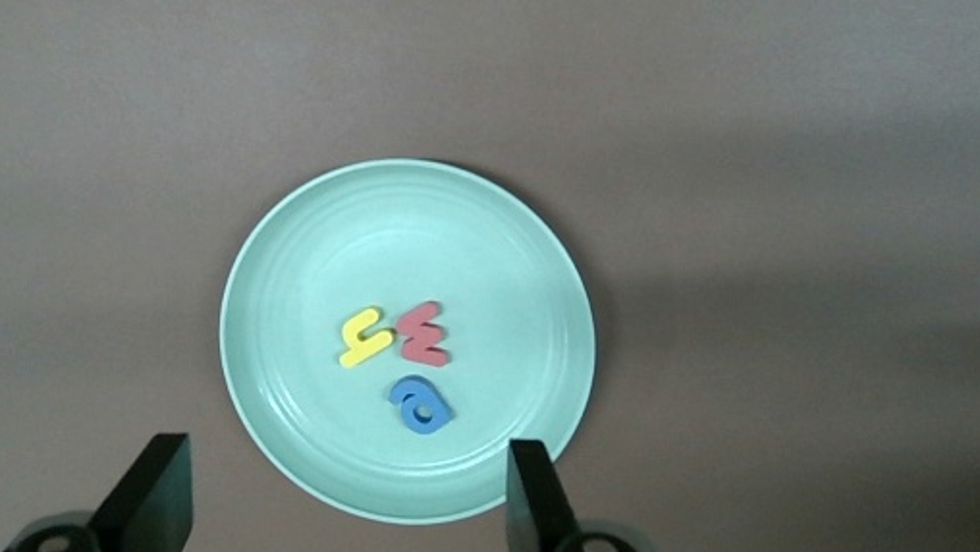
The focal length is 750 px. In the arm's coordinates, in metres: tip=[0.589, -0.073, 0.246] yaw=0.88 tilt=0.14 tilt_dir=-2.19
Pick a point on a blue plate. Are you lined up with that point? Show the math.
Blue plate: at (396, 431)
Where the gripper would land: (441, 277)
Error right in the image ≈ -0.027 m
Error up in the image ≈ -0.090 m
Image right, in the arm's axes = (cos(yaw), sin(yaw)) = (cos(0.88), sin(0.88)) = (0.637, 0.771)
Image up, in the arm's axes = (-sin(yaw), cos(yaw)) = (-0.771, 0.637)
Move = error right × image right + error up × image up = -0.027 × (0.637, 0.771) + (-0.090) × (-0.771, 0.637) = (0.052, -0.078) m
New position = tip + move = (0.589, -0.073) + (0.052, -0.078) = (0.641, -0.151) m
Length of the move = √(0.052² + (-0.078)²) = 0.094 m
Lined up (within 0.02 m)? 0.094 ≥ 0.02, so no
